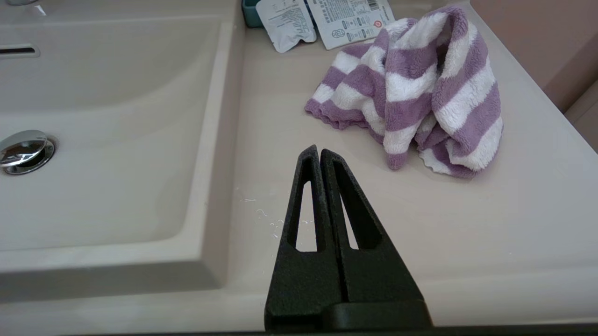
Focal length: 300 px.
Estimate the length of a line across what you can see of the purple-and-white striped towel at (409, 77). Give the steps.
Real span ≈ 17.4 cm
Edges: (361, 44), (500, 139)
Apparent span = sqrt((500 - 361)^2 + (139 - 44)^2) = 168 px
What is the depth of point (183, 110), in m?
0.387
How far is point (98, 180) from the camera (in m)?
0.366
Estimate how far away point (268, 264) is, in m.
0.253
